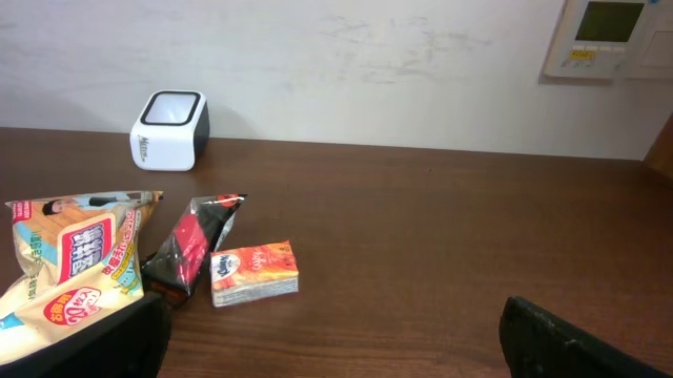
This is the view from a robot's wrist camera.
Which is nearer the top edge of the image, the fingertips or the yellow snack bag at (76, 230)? The yellow snack bag at (76, 230) is nearer the top of the image than the fingertips.
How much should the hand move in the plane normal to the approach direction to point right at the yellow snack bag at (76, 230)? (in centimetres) You'd move 23.5 cm to the left and 9.2 cm down.
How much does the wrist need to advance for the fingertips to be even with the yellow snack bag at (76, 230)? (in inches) Estimated 7.5 in.
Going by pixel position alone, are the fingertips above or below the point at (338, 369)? In the photo, the fingertips are above the point at (338, 369).
